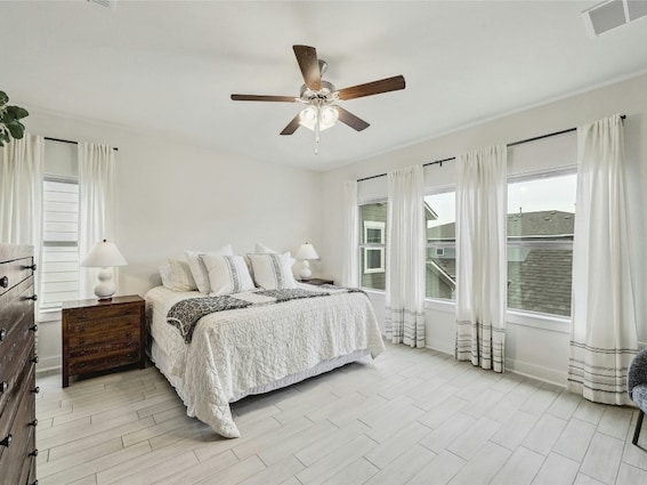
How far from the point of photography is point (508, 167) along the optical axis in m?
3.15

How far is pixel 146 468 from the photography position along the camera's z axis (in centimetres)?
167

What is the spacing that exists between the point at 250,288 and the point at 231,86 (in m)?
2.01

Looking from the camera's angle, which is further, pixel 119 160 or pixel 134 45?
pixel 119 160

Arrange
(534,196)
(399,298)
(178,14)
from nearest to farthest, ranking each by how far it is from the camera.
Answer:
(178,14) < (534,196) < (399,298)

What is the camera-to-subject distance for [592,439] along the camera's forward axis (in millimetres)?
2043

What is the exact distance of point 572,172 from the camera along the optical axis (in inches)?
112

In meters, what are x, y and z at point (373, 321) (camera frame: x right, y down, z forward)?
(0.52, 0.83, 3.19)

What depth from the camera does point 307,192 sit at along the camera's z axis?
517cm

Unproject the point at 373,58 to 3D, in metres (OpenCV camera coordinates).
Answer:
(0.35, -1.31, 2.15)

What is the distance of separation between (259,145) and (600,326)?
12.7ft

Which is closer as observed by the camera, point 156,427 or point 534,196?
point 156,427

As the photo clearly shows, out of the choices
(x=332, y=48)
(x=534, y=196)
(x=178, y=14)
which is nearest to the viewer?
(x=178, y=14)

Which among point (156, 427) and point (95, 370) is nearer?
point (156, 427)

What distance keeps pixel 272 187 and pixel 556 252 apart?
3.63m

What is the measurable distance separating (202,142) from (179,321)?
244 centimetres

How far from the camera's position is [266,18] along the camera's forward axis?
1.76 meters

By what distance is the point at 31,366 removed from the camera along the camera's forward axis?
1.27 m

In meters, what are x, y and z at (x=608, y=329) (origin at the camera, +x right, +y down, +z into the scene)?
(2.25, 0.69, 2.48)

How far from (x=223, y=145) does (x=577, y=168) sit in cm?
377

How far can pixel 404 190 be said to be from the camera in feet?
13.0

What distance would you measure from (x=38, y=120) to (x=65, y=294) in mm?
1767

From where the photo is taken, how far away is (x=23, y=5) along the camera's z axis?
1.60 metres
